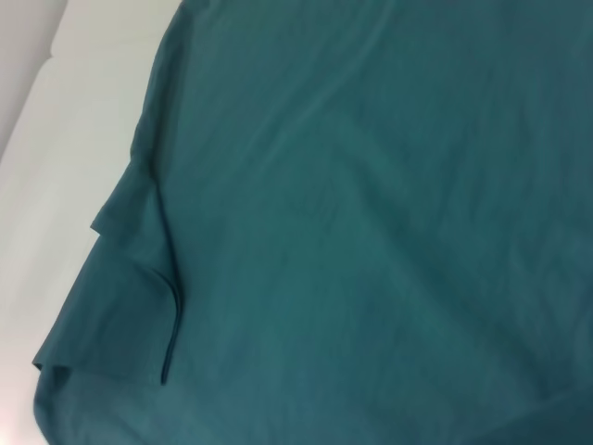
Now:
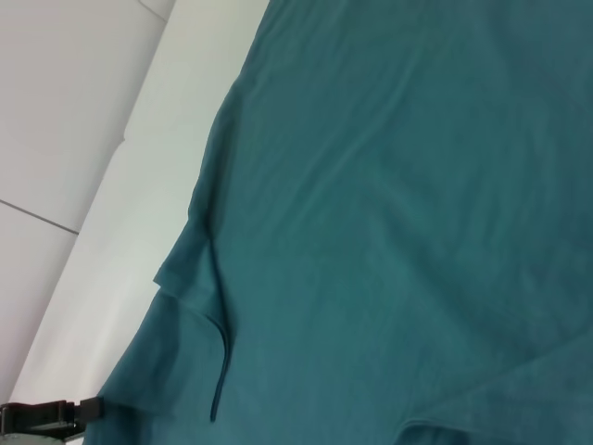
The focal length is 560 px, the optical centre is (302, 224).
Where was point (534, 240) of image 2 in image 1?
[524, 218]
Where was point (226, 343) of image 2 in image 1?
[178, 301]
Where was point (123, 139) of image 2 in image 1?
[50, 56]
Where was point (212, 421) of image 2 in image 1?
[163, 384]
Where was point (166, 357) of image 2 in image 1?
[109, 312]
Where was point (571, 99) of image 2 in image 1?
[573, 63]
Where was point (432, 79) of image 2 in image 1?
[415, 22]
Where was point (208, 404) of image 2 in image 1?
[157, 366]
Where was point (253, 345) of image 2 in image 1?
[208, 306]
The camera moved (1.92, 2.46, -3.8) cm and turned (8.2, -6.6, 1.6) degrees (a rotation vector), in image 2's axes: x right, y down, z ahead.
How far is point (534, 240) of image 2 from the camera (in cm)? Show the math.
Same point in image 1: (524, 218)
Lens distortion: small
Without the rotation = (524, 218) rotated by (-8.2, 6.6, -1.6) degrees = (606, 293)
Parallax in x = 606 − 534 = 72 px
Pixels from centre = 606 − 302 = 304 px
Depth = (focal length × move right − pixels from centre × move ahead) / parallax = (560 × 1.92 − 304 × (-3.8)) / 72 = (1075.2 − (-1155.2)) / 72 = 2230.4 / 72 = 31.0 cm
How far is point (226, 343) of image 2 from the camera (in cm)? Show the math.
Same point in image 1: (178, 301)
Lens distortion: small
Without the rotation = (178, 301) rotated by (-8.2, 6.6, -1.6) degrees = (245, 385)
Parallax in y = 385 − 343 = 42 px
Pixels from centre = 385 − 224 = 161 px
Depth = (focal length × move down − pixels from centre × move ahead) / parallax = (560 × 2.46 − 161 × (-3.8)) / 42 = (1377.6 − (-611.8)) / 42 = 1989.4 / 42 = 47.4 cm
